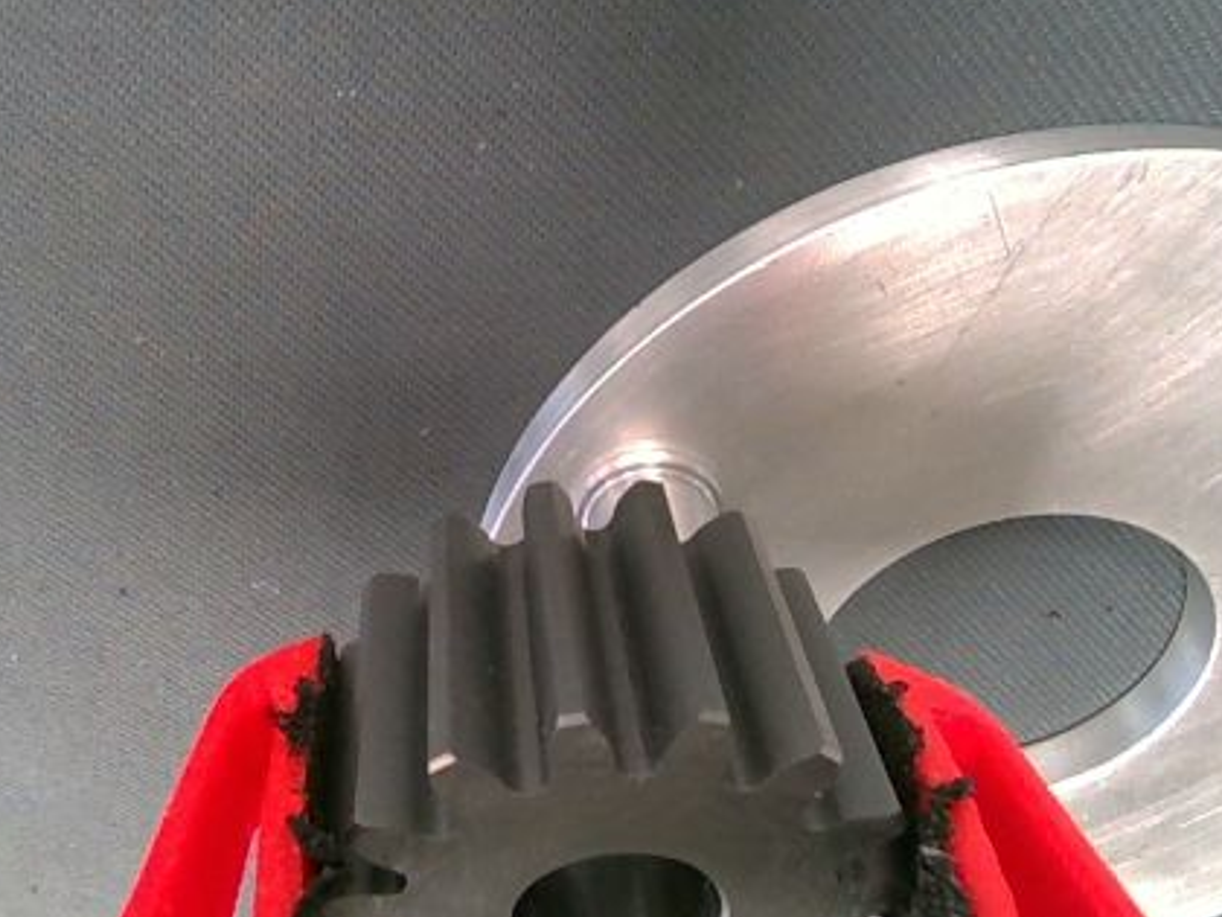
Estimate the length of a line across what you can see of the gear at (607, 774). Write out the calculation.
Real size ≈ 3.7 cm
Edges: (344, 759), (890, 791)
Apparent size = √((890 − 344)² + (791 − 759)²) = 547 px
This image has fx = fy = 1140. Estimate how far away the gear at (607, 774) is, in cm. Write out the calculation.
Distance from the camera = focal length × real size ÷ apparent size = 1140 × 3.7 ÷ 547 = 7.7 cm
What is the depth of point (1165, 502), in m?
0.130
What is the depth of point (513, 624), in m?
0.081
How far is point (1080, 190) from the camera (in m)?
0.111
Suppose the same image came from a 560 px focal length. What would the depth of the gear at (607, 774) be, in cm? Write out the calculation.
Distance from the camera = focal length × real size ÷ apparent size = 560 × 3.7 ÷ 547 = 3.8 cm
